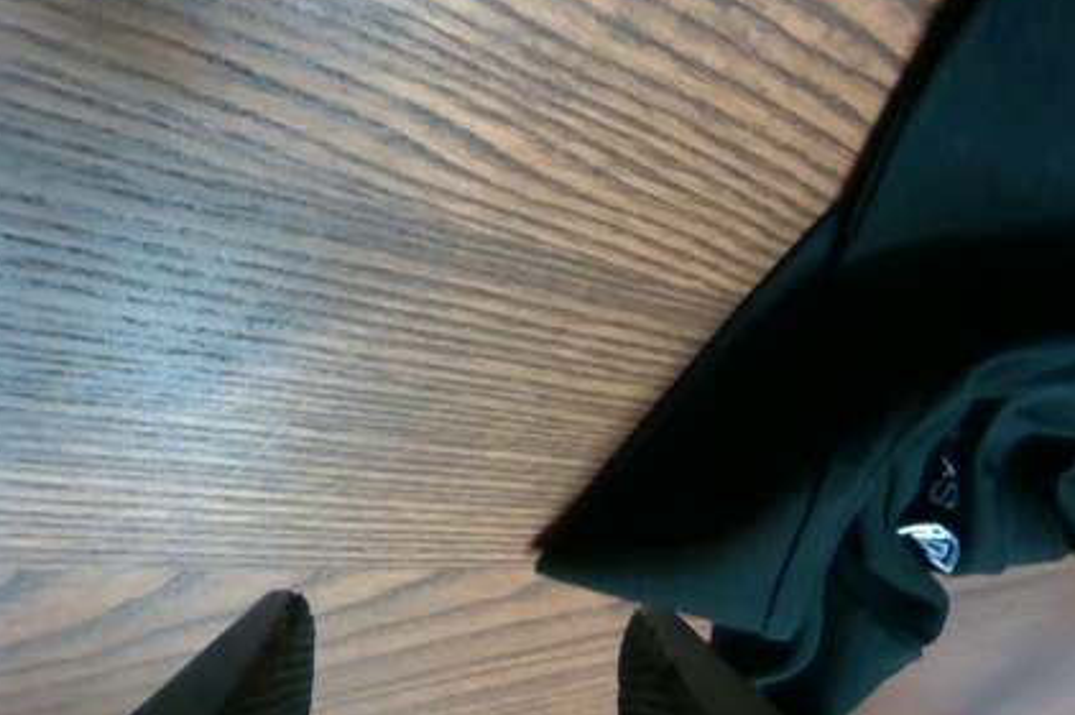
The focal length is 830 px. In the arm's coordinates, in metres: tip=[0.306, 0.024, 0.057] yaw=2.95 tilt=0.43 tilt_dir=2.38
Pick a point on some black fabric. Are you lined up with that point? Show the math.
Black fabric: at (999, 353)
Where the gripper would land: (328, 300)
Error right in the picture ≈ 0.155 m
Error up in the picture ≈ -0.040 m
Picture right, in the arm's axes = (cos(yaw), sin(yaw)) = (cos(2.95), sin(2.95)) = (-0.982, 0.190)
Picture up, in the arm's axes = (-sin(yaw), cos(yaw)) = (-0.190, -0.982)
Move = error right * picture right + error up * picture up = 0.155 * (-0.982, 0.190) + (-0.040) * (-0.190, -0.982) = (-0.145, 0.069) m
Target = tip + move = (0.306, 0.024) + (-0.145, 0.069) = (0.161, 0.093) m
Length of the move = sqrt((-0.145)^2 + 0.069^2) = 0.161 m
Lined up (within 0.02 m)? 0.161 >= 0.02, so no
